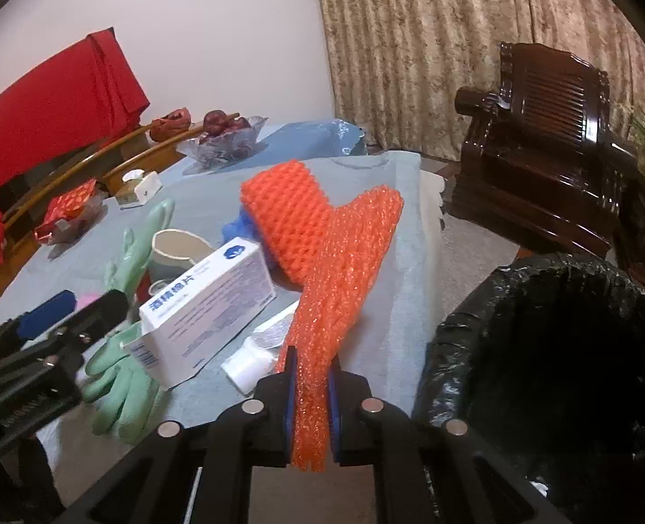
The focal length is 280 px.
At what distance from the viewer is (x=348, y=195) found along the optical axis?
1.198 feet

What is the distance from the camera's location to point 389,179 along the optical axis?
0.342 m

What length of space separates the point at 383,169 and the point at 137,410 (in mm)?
402

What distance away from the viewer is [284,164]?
0.239m

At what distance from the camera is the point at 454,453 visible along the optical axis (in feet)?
0.169

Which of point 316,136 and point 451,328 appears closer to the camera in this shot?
point 451,328

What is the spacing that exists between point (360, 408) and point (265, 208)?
0.593 feet

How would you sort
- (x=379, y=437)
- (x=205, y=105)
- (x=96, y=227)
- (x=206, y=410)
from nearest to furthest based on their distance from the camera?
(x=379, y=437) < (x=206, y=410) < (x=96, y=227) < (x=205, y=105)

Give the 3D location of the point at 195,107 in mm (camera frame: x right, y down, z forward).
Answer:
(-841, -1074, 1512)

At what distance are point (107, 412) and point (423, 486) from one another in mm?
237

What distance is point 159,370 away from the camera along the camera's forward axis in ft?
0.535

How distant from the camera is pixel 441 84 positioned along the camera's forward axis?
5.106 ft

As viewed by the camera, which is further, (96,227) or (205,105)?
(205,105)

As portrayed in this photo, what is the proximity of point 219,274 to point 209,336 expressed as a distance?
4.9 centimetres

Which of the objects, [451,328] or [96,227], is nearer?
[451,328]

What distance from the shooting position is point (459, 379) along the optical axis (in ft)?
0.424

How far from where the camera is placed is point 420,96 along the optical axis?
1.730 metres

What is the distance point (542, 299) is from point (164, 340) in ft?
1.020

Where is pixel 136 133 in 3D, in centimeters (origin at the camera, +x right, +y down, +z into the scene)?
(-90.8, -66.7, 102.8)

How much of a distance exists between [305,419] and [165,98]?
194.8 centimetres

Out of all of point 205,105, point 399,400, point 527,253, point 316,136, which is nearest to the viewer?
point 399,400

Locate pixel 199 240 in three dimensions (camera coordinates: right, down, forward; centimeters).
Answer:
(-10.8, -2.0, 22.4)

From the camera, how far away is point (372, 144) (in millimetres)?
2288
